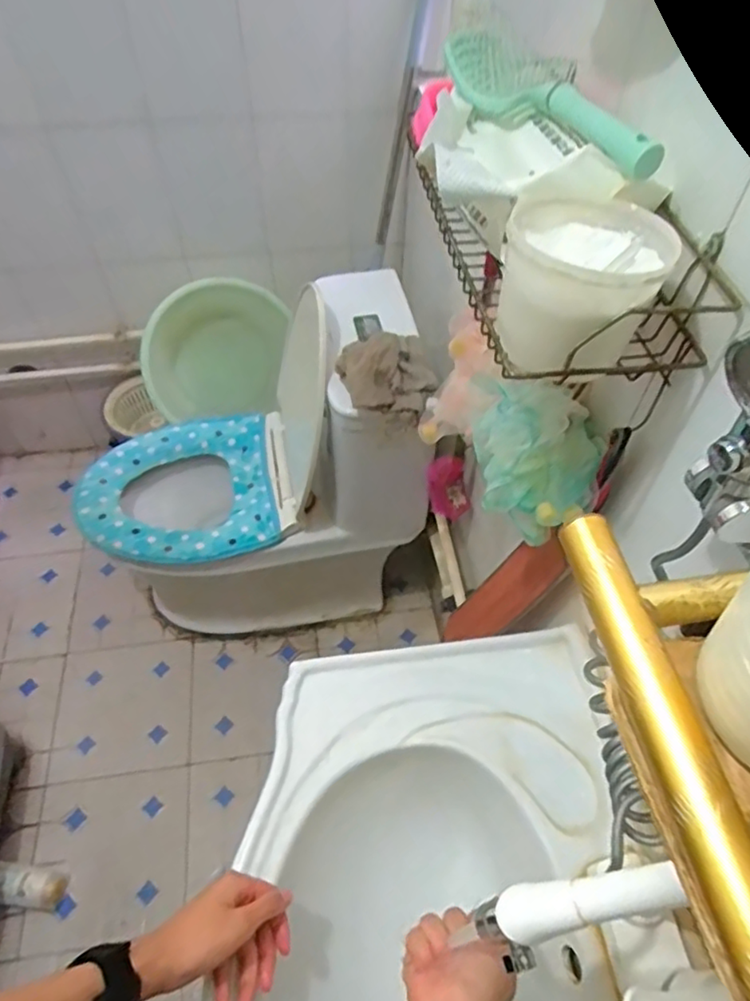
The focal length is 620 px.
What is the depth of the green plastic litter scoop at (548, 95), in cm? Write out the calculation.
Endpoints: (444, 52), (660, 167)
Actual size ≈ 19.1 cm
Apparent size = √((660 - 444)² + (167 - 52)²) = 245 px
Distance from the camera = focal length × actual size / apparent size = 620 × 19.1 / 245 = 48.3 cm
